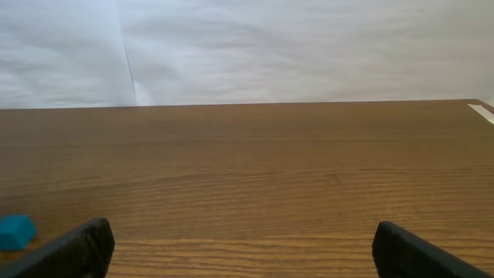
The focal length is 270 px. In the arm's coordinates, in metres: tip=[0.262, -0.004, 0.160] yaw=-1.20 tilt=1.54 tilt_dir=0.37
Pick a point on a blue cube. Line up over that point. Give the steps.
Blue cube: pixel (12, 231)
Spot straight below the gripper: below the picture
Offset right in the picture ≈ -0.251 m
Offset up in the picture ≈ 0.134 m
Picture right, in the arm's axes = (cos(yaw), sin(yaw)) = (cos(-1.20), sin(-1.20)) = (0.362, -0.932)
Picture up, in the arm's axes = (-sin(yaw), cos(yaw)) = (0.932, 0.362)
Move = offset right · picture right + offset up · picture up = -0.251 · (0.362, -0.932) + 0.134 · (0.932, 0.362) = (0.034, 0.282) m
Goal = tip + move = (0.262, -0.004) + (0.034, 0.282) = (0.296, 0.278) m
Length of the move = √(0.034² + 0.282²) = 0.284 m
Already lined up (within 0.02 m)? 0.284 ≥ 0.02, so no
